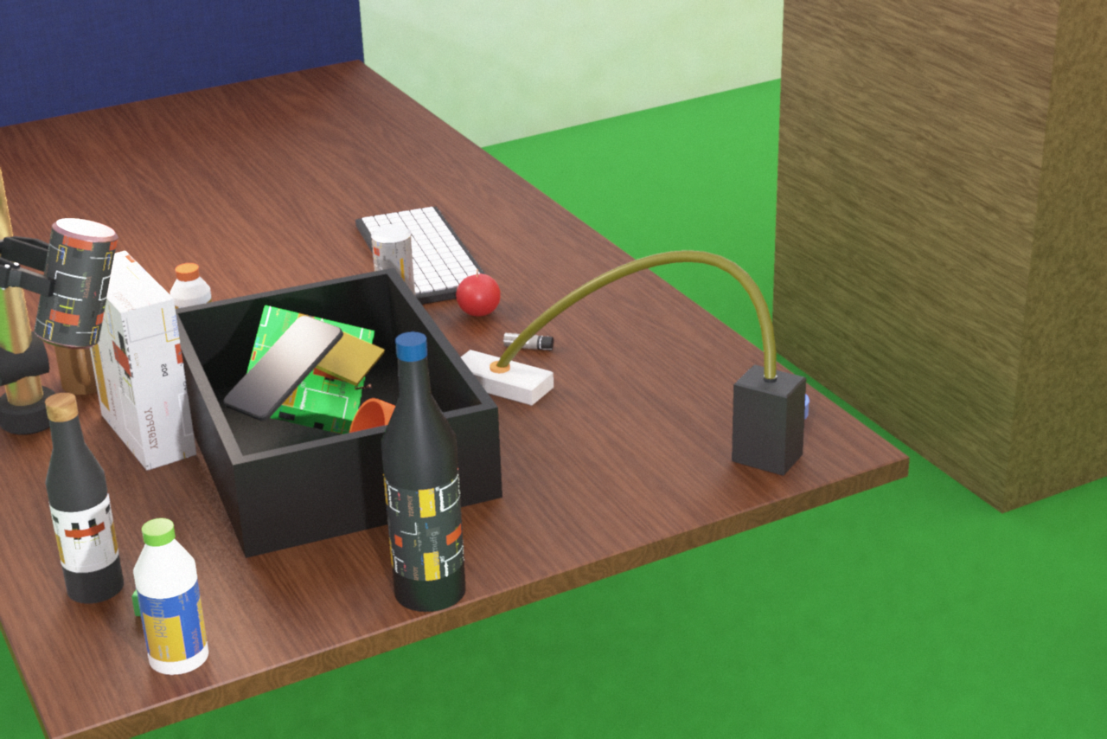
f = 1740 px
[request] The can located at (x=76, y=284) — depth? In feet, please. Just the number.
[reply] 5.8
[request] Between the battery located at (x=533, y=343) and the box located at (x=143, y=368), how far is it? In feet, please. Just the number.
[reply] 1.8
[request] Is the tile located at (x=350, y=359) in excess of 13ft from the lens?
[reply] No
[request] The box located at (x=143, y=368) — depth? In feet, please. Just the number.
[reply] 6.6
